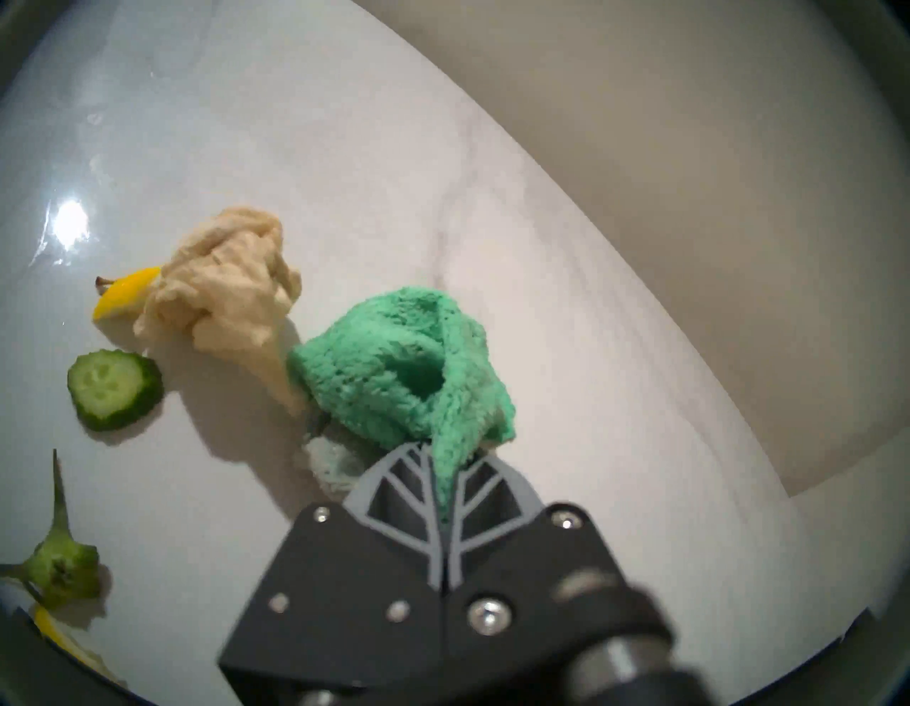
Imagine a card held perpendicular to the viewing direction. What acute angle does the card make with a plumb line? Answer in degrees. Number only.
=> 39
